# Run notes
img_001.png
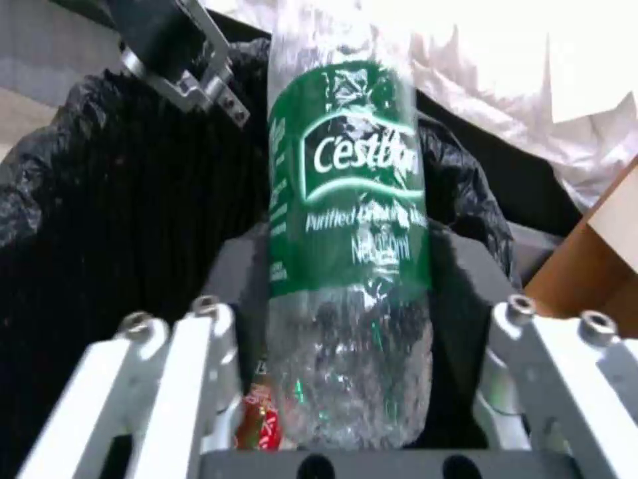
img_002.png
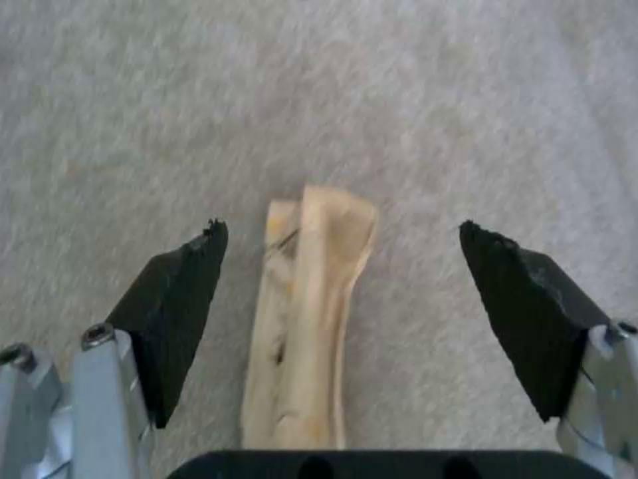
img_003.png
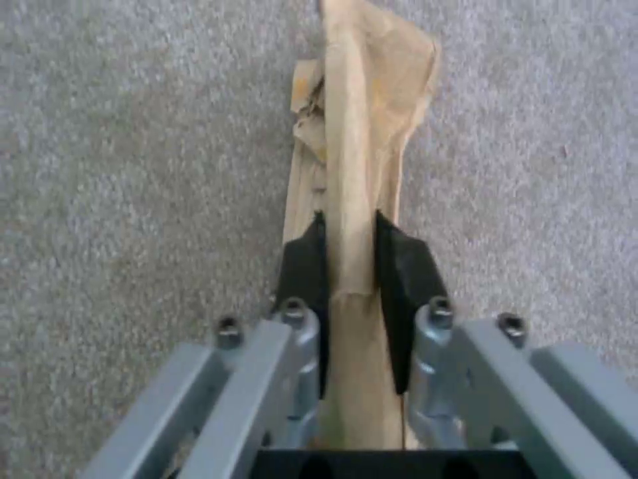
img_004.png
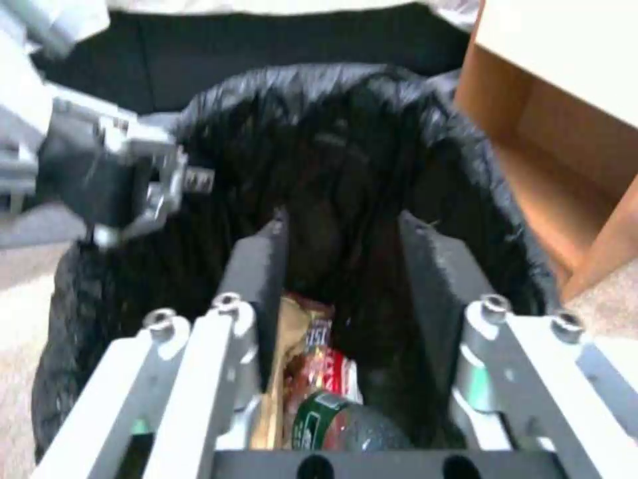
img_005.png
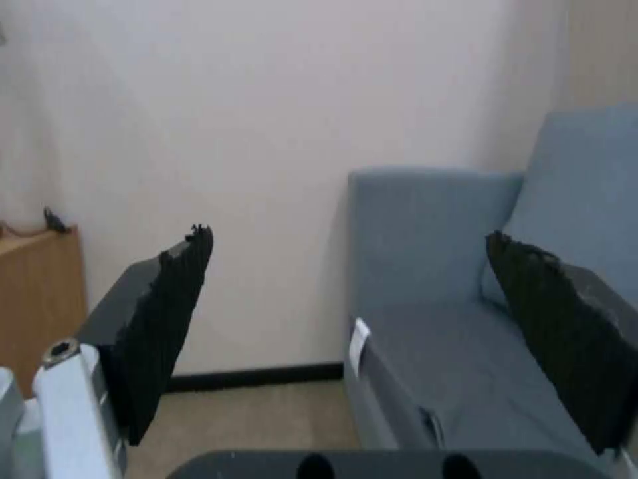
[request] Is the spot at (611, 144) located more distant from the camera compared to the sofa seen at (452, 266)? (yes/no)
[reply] no
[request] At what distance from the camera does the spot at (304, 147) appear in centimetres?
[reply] The distance between the lens and the spot at (304, 147) is 105cm.
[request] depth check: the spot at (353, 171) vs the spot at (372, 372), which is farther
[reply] Of the spot at (353, 171) and the spot at (372, 372), the one sitting further away is the spot at (353, 171).
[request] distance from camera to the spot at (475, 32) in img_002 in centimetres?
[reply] The photo places the spot at (475, 32) in img_002 at a depth of 35cm.
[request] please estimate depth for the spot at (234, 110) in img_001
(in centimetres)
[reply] Along the camera's viewing axis, the spot at (234, 110) in img_001 is 20cm out.
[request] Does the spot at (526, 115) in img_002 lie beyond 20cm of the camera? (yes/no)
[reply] yes
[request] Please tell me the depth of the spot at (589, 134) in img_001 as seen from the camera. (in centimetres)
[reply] Along the camera's viewing axis, the spot at (589, 134) in img_001 is 65cm out.
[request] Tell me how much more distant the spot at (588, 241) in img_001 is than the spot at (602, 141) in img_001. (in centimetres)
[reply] The depth gap between the spot at (602, 141) in img_001 and the farther spot at (588, 241) in img_001 is 17cm.
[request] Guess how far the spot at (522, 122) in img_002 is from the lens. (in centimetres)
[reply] The spot at (522, 122) in img_002 appears at a camera distance of 35cm.
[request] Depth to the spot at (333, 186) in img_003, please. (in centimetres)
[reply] From where the picture was taken, the spot at (333, 186) in img_003 is about 13cm away.
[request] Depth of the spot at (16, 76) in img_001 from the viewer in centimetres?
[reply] The camera is separated from the spot at (16, 76) in img_001 by 57cm.
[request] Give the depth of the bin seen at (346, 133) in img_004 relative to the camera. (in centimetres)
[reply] The distance from the camera to the bin seen at (346, 133) in img_004 is 24cm.
